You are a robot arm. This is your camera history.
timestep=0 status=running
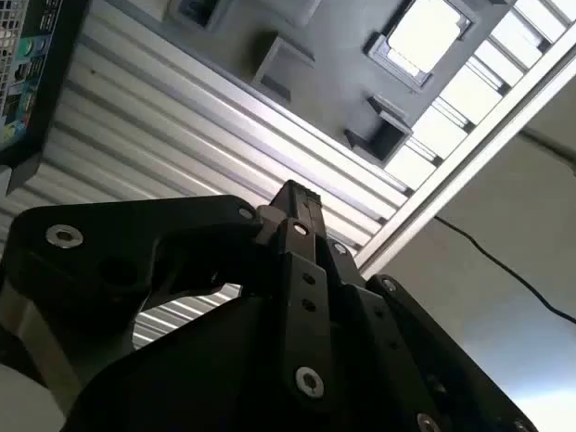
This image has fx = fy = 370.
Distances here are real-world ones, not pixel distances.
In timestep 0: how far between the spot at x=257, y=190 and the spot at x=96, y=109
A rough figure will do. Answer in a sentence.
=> The actual distance between the spot at x=257, y=190 and the spot at x=96, y=109 is close to 6 inches.
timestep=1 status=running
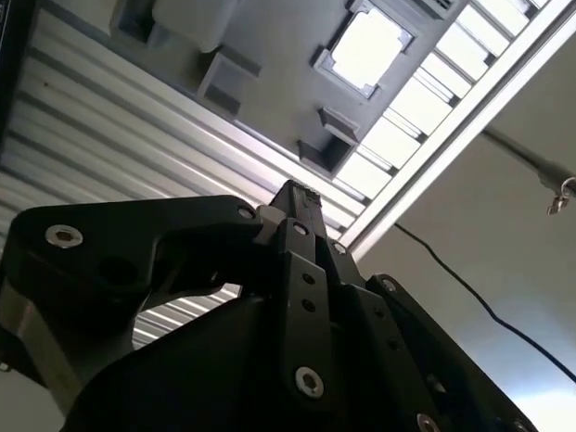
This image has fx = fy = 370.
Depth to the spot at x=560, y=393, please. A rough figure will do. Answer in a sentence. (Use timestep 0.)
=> Relative to the camera, the spot at x=560, y=393 sits at a depth of 80 inches.
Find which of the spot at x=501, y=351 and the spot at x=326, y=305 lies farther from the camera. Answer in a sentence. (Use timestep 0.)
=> Checking the spot at x=501, y=351 against the spot at x=326, y=305, the farther from the camera turns out to be the spot at x=501, y=351.
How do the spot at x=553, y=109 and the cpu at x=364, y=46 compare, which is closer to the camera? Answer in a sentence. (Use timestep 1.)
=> Out of the spot at x=553, y=109 and the cpu at x=364, y=46, closest to the camera is the cpu at x=364, y=46.
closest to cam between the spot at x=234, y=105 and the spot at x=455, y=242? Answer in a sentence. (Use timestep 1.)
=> Between the spot at x=234, y=105 and the spot at x=455, y=242, the lens is nearest to the spot at x=234, y=105.
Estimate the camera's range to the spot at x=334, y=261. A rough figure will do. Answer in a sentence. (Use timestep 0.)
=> The spot at x=334, y=261 lies at roughly 4 inches from the camera.
